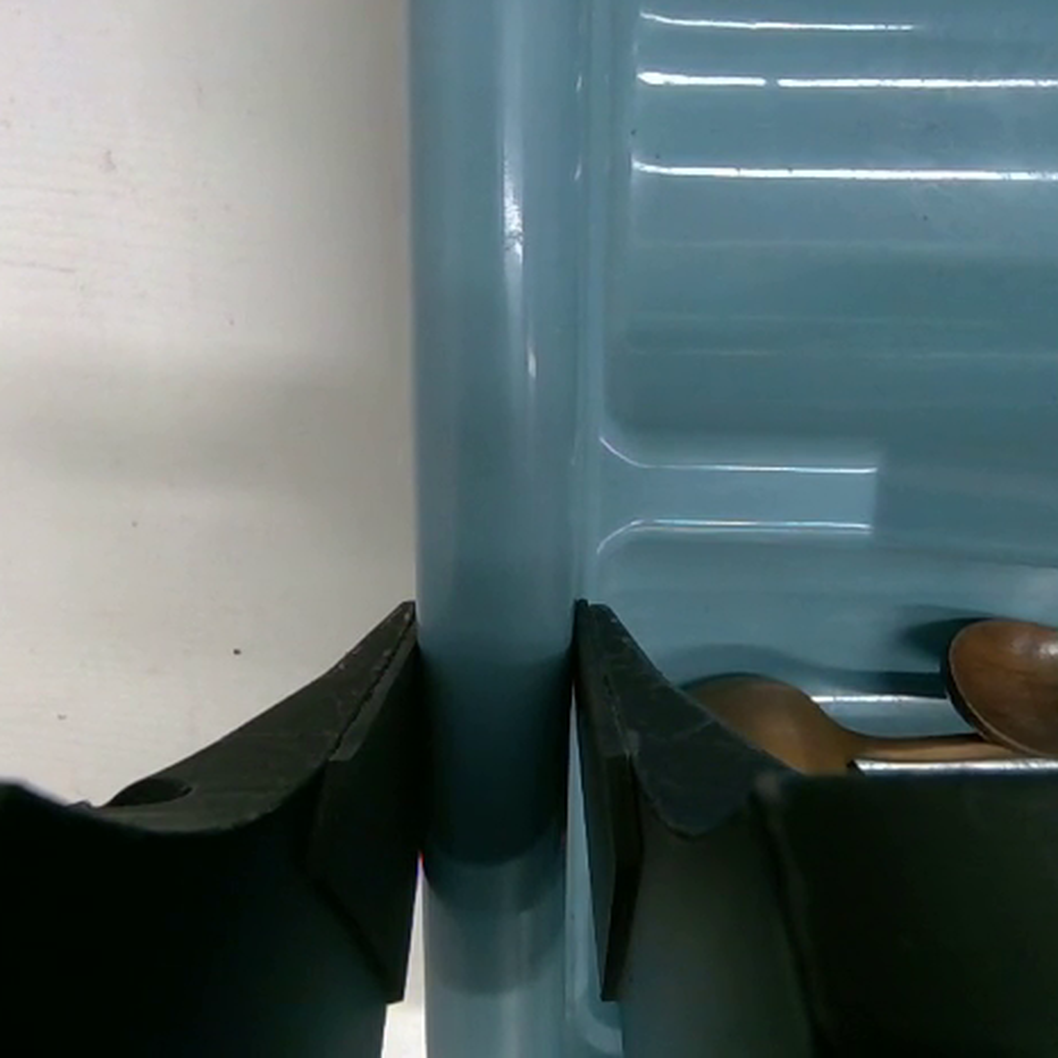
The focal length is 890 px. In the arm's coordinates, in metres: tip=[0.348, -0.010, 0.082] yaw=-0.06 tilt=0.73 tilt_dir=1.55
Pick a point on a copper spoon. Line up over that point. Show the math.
Copper spoon: at (1052, 693)
Spot straight below the gripper: (500, 622)
Error right in the picture ≈ 0.120 m
Error up in the picture ≈ -0.031 m
Picture right, in the arm's axes = (cos(yaw), sin(yaw)) = (cos(-0.06), sin(-0.06)) = (0.998, -0.060)
Picture up, in the arm's axes = (-sin(yaw), cos(yaw)) = (0.060, 0.998)
Move = error right × picture right + error up × picture up = 0.120 × (0.998, -0.060) + (-0.031) × (0.060, 0.998) = (0.118, -0.038) m
Target = tip + move = (0.348, -0.010) + (0.118, -0.038) = (0.466, -0.048) m
Length of the move = √(0.118² + (-0.038)²) = 0.124 m
Lined up already (within 0.02 m)? 0.124 ≥ 0.02, so no
